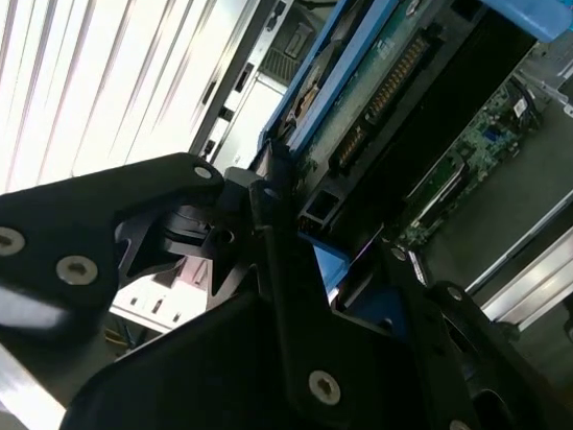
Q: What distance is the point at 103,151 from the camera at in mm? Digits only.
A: 571
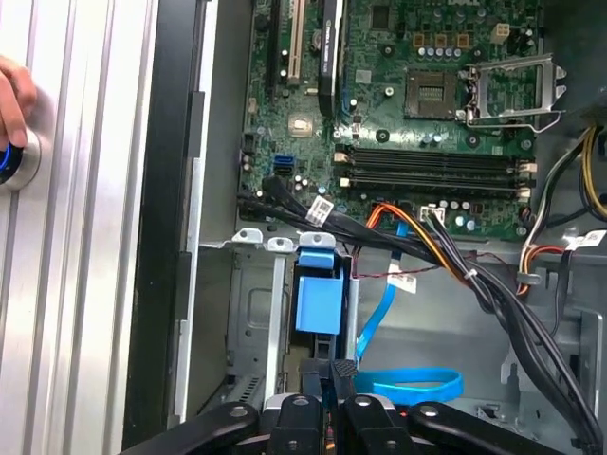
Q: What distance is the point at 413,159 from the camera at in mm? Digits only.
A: 311
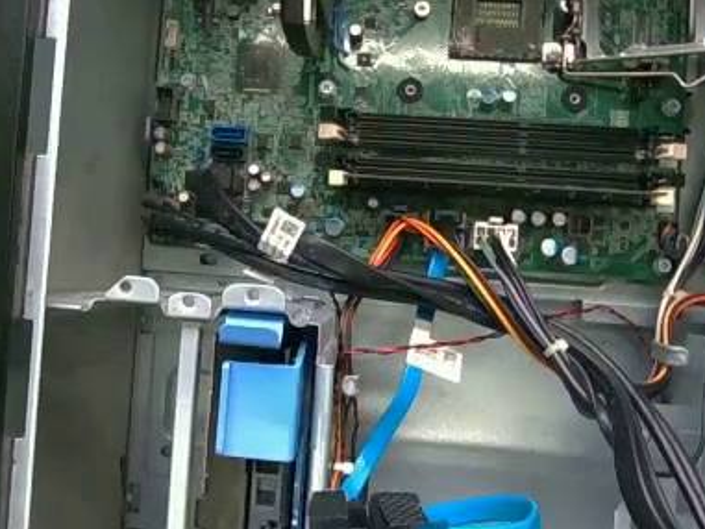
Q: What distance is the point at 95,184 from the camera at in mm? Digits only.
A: 273
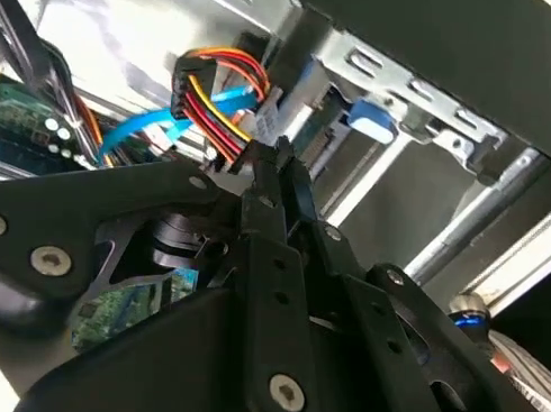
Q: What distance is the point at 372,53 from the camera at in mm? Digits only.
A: 143
